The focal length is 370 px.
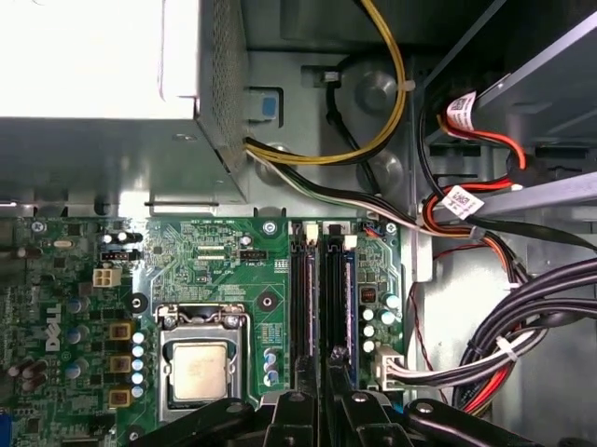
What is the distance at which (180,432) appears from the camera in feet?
0.293

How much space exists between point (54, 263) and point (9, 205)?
4.2 centimetres

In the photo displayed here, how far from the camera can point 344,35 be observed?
0.218 m

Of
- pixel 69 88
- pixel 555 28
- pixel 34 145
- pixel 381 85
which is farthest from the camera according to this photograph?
pixel 381 85

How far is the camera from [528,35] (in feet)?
0.456

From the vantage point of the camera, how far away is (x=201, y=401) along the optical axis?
0.679ft

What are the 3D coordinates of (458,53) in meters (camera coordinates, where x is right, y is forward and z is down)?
(0.083, 0.190, -0.090)

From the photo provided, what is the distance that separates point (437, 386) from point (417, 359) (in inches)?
2.20

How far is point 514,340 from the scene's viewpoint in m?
0.170

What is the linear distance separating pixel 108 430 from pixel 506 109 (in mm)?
270

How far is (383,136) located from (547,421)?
22.1 centimetres

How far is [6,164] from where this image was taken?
4.69 inches

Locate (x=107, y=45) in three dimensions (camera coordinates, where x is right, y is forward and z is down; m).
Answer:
(-0.041, 0.078, -0.039)

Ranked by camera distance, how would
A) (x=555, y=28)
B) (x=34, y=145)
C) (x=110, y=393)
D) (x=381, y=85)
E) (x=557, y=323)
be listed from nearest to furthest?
1. (x=34, y=145)
2. (x=555, y=28)
3. (x=557, y=323)
4. (x=110, y=393)
5. (x=381, y=85)

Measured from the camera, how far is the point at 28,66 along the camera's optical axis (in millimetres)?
76

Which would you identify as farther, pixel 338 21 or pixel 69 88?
pixel 338 21

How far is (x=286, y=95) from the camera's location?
0.775 ft

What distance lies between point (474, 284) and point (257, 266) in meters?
0.143

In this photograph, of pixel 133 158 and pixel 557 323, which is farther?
pixel 557 323

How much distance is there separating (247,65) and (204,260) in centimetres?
12.1

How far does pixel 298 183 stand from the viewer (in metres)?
0.214

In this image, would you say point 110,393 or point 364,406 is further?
point 110,393

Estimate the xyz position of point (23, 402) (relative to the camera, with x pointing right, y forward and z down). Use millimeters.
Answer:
(-154, 205, 98)
